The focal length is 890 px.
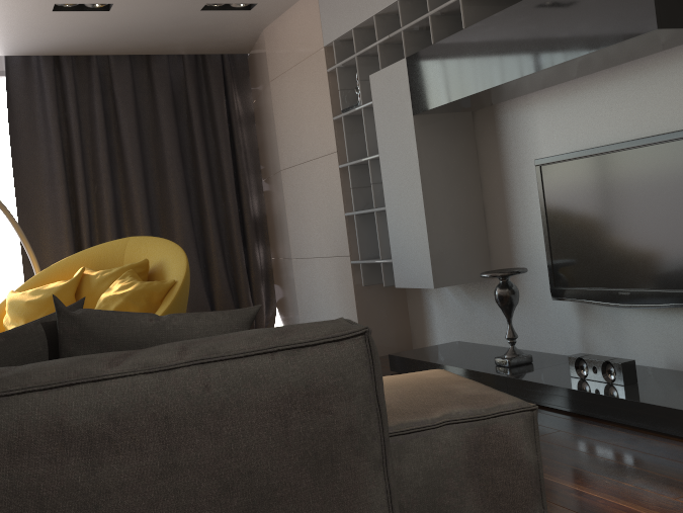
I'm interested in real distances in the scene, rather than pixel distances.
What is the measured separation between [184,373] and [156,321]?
33 centimetres

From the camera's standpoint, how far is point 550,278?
14.0ft

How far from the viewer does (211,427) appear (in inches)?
69.7

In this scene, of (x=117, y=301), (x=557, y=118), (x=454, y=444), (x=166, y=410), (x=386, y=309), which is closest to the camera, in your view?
(x=166, y=410)

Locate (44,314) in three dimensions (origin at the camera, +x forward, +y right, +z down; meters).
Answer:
(5.60, -1.82, 0.35)

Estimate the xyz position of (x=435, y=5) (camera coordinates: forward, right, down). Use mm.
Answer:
(4559, 489, -1300)

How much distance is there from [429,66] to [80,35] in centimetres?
309

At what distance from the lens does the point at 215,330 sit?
2.12 metres

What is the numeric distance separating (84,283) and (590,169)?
3.36m

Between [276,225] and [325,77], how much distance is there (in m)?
1.90

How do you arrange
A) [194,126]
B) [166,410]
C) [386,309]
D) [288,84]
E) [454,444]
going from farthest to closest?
[194,126]
[288,84]
[386,309]
[454,444]
[166,410]

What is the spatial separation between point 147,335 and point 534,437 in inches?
39.5

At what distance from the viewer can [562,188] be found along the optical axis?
4114 millimetres

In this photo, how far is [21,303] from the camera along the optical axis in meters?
5.70

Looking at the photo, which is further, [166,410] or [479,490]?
[479,490]

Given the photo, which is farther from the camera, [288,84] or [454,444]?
[288,84]

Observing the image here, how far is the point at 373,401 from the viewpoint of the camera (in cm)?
187

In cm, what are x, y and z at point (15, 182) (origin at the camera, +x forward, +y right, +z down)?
(702, -250, -57)

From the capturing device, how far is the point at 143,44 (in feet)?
23.0

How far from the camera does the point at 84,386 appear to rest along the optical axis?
5.76ft

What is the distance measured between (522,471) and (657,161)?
176cm

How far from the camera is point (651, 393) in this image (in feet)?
11.1

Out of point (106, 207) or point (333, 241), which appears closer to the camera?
point (333, 241)
